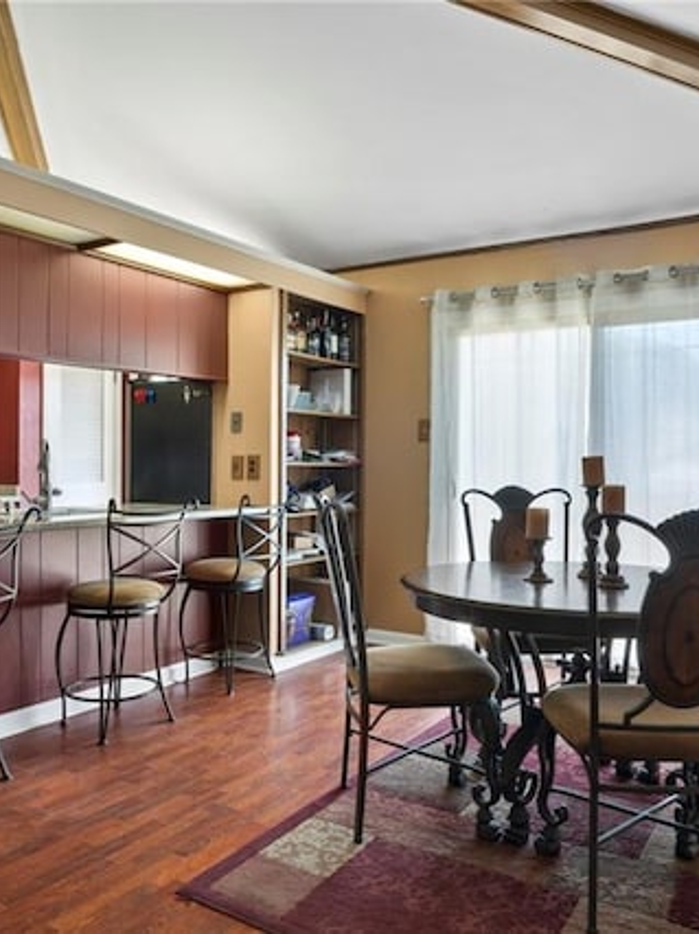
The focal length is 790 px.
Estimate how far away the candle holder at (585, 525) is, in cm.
273.8
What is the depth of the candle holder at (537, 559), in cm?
274.8
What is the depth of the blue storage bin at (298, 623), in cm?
485.2
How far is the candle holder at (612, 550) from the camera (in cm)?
265.8
